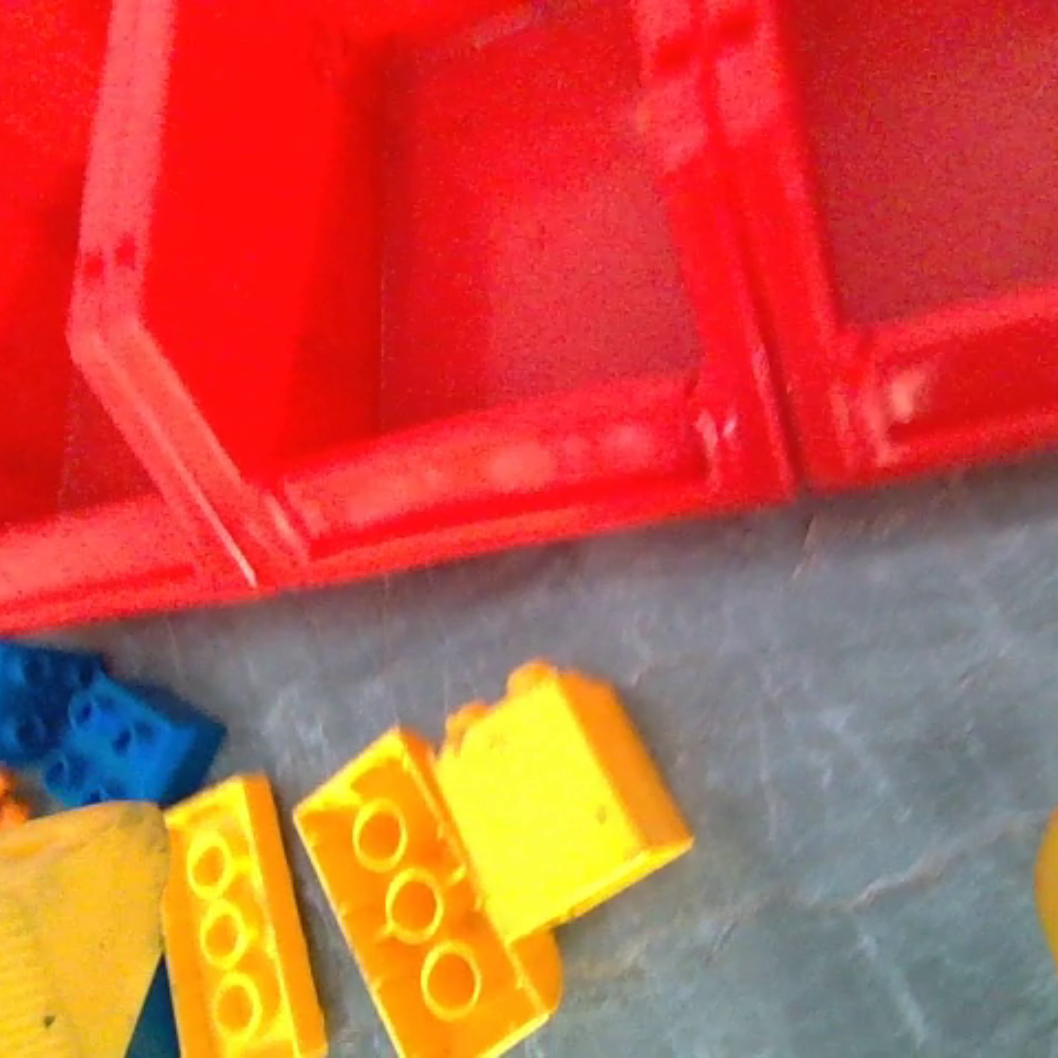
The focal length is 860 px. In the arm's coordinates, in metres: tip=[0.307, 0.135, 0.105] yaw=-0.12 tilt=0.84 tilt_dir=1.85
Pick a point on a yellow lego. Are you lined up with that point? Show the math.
Yellow lego: pixel (457, 854)
Where the gripper would land if lowered straight down: (781, 819)
Gap right in the picture ≈ -0.060 m
Gap up in the picture ≈ -0.006 m
Picture right, in the arm's axes = (cos(yaw), sin(yaw)) = (cos(-0.12), sin(-0.12)) = (0.993, -0.120)
Picture up, in the arm's axes = (-sin(yaw), cos(yaw)) = (0.120, 0.993)
Move = gap right × picture right + gap up × picture up = -0.060 × (0.993, -0.120) + (-0.006) × (0.120, 0.993) = (-0.060, 0.001) m
New position = tip + move = (0.307, 0.135) + (-0.060, 0.001) = (0.247, 0.136) m
Length of the move = √((-0.060)² + 0.001²) = 0.060 m
Lined up (within 0.02 m)? 0.060 ≥ 0.02, so no
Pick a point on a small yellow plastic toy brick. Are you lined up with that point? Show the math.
Small yellow plastic toy brick: pixel (236, 957)
Where the gripper would land if lowered straight down: (781, 819)
Gap right in the picture ≈ -0.122 m
Gap up in the picture ≈ -0.031 m
Picture right, in the arm's axes = (cos(yaw), sin(yaw)) = (cos(-0.12), sin(-0.12)) = (0.993, -0.120)
Picture up, in the arm's axes = (-sin(yaw), cos(yaw)) = (0.120, 0.993)
Move = gap right × picture right + gap up × picture up = -0.122 × (0.993, -0.120) + (-0.031) × (0.120, 0.993) = (-0.125, -0.016) m
New position = tip + move = (0.307, 0.135) + (-0.125, -0.016) = (0.182, 0.119) m
Length of the move = √((-0.125)² + (-0.016)²) = 0.126 m
Lined up (within 0.02 m)? 0.126 ≥ 0.02, so no
